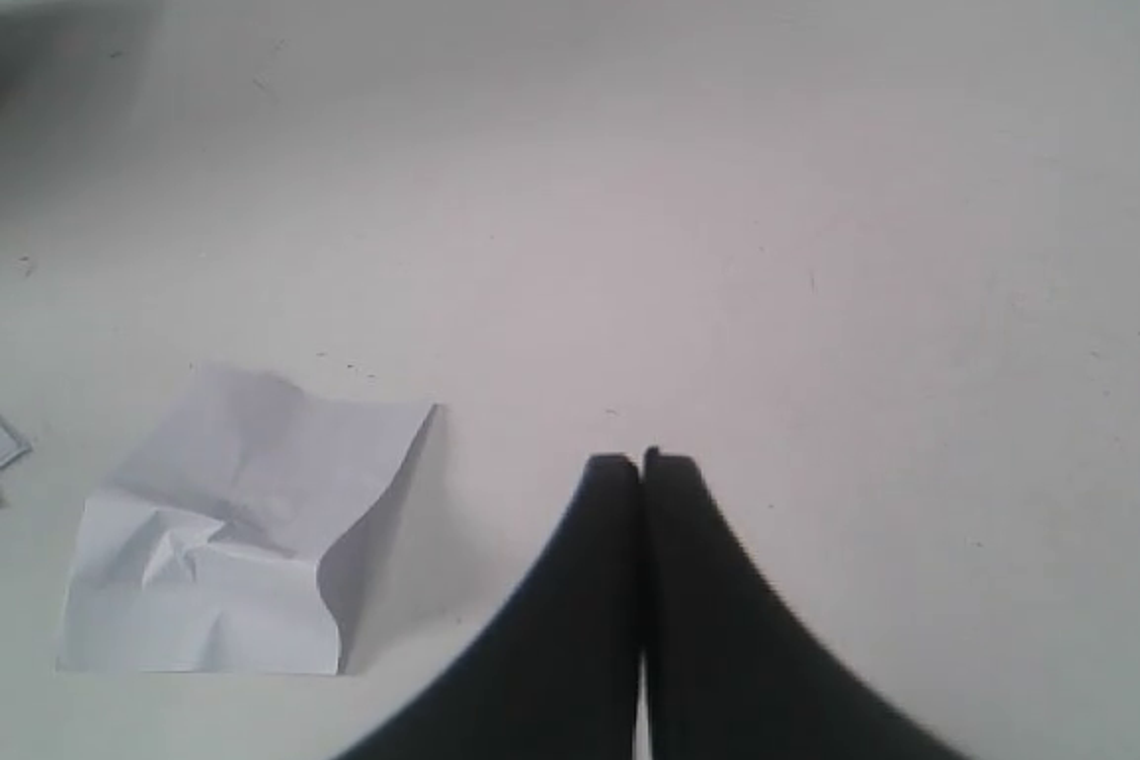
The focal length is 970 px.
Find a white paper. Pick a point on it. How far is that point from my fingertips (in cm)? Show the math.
Where the fingertips would meet: at (642, 525), depth ≈ 12.0 cm
White paper: at (208, 535), depth ≈ 36.0 cm
Forward = object depth - fingertip depth = 36.0 - 12.0 = 24.0 cm
Right of the fingertips ≈ -15.6 cm
Down from the fingertips ≈ 6.7 cm
Total distance = √(forward² + right² + down²) = √(24.0² + (-15.6)² + 6.7²) = 29.4 cm
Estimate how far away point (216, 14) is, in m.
0.654
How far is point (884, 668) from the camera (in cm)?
34.4
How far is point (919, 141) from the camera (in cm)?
54.6
